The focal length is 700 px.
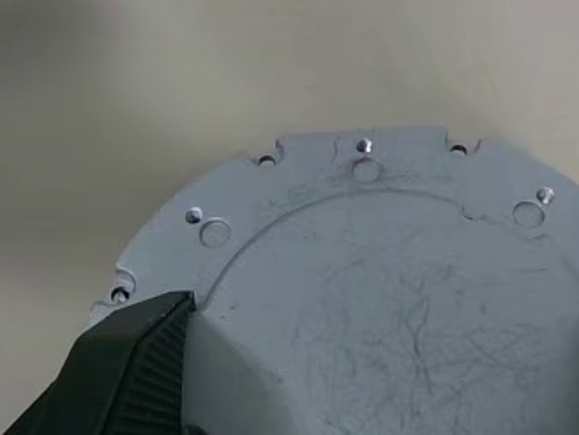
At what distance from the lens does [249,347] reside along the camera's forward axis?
0.09 m

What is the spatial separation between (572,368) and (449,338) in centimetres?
1.6

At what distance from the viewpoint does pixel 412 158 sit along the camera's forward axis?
0.11 metres

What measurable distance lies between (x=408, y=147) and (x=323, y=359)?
0.125 feet

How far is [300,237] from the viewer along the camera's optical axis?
10.0cm

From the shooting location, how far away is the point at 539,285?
0.310 feet

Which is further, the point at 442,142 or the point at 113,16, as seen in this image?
the point at 113,16

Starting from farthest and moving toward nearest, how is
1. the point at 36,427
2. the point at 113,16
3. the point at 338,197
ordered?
1. the point at 113,16
2. the point at 338,197
3. the point at 36,427

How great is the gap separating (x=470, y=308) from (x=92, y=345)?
1.93 inches

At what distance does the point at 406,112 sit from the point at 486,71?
22 mm

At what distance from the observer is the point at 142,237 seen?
0.10 meters

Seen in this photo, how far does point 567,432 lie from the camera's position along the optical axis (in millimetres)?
85

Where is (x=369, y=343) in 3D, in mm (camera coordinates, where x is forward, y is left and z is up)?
(91, -11, -17)

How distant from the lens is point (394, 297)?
9.4 cm

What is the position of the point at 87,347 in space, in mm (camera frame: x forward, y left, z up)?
(75, 22, -14)

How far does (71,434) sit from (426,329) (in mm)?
48

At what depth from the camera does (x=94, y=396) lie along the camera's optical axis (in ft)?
0.22

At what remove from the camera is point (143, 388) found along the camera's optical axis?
7.4cm

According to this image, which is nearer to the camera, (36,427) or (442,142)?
(36,427)

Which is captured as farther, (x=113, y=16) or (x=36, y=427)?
(x=113, y=16)

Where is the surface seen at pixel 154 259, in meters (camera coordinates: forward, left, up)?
(0.102, 0.020, -0.006)

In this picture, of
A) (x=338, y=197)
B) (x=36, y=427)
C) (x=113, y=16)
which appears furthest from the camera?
(x=113, y=16)

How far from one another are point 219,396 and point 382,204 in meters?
0.04
